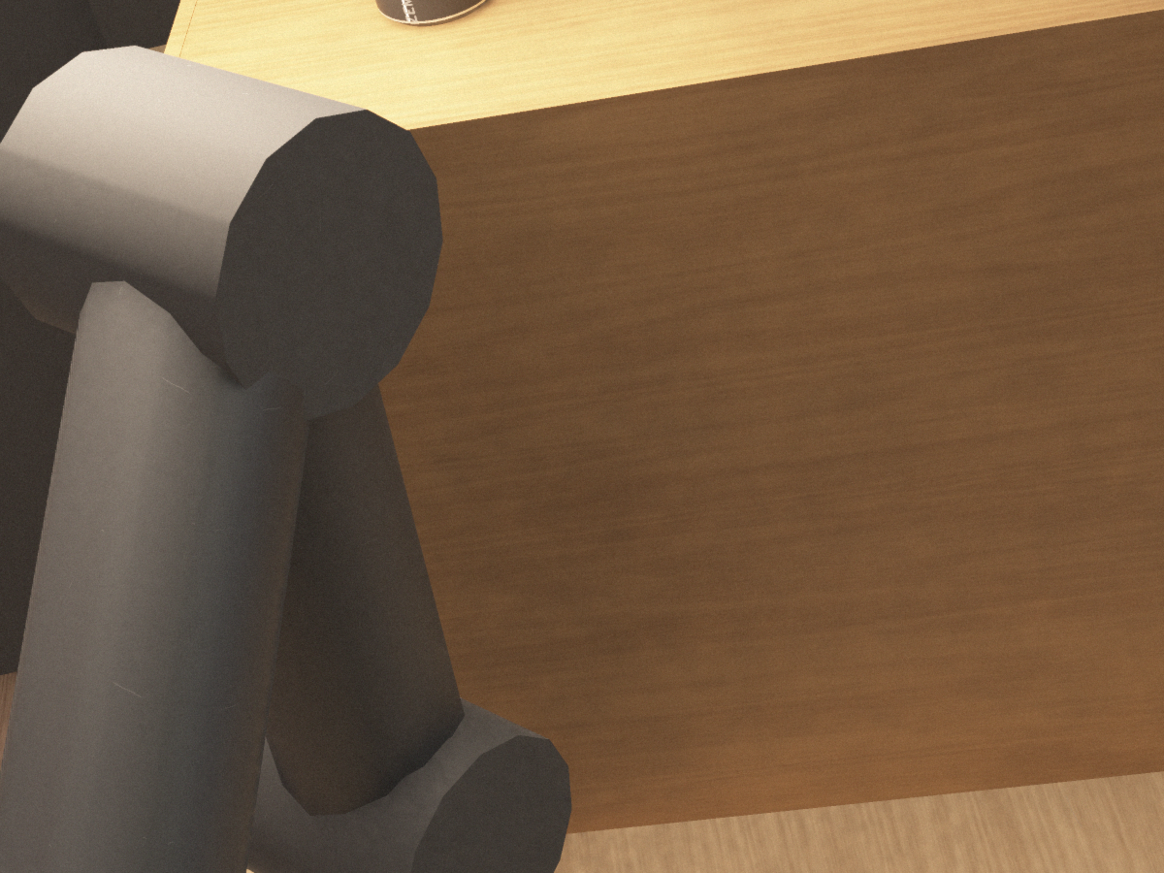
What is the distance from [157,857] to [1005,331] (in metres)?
0.418

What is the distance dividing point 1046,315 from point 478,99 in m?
0.246

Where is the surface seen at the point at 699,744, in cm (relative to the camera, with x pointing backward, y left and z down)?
(-106.8, -5.8, 15.1)

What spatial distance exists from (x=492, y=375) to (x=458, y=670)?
186mm

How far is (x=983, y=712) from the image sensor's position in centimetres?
104.6

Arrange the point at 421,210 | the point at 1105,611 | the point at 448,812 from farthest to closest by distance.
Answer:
the point at 1105,611, the point at 448,812, the point at 421,210

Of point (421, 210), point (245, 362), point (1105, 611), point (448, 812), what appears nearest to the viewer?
point (245, 362)

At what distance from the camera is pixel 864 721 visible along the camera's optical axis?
1052 millimetres

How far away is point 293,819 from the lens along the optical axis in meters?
0.880

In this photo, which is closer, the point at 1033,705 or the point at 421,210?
the point at 421,210

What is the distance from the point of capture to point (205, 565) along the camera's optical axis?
0.676 m

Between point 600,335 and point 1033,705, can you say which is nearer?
point 600,335

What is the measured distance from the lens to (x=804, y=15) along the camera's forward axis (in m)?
0.833

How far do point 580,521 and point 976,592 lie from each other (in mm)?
185

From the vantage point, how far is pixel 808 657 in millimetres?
1023

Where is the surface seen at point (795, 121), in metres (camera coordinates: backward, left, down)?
(-0.823, -0.081, -0.119)

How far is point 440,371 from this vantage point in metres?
0.911

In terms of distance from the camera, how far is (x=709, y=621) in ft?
3.309

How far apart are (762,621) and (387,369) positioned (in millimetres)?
320

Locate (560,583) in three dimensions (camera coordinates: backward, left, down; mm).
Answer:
(-995, 10, 67)

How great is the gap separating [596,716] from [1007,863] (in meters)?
0.211

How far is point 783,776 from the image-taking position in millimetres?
1082
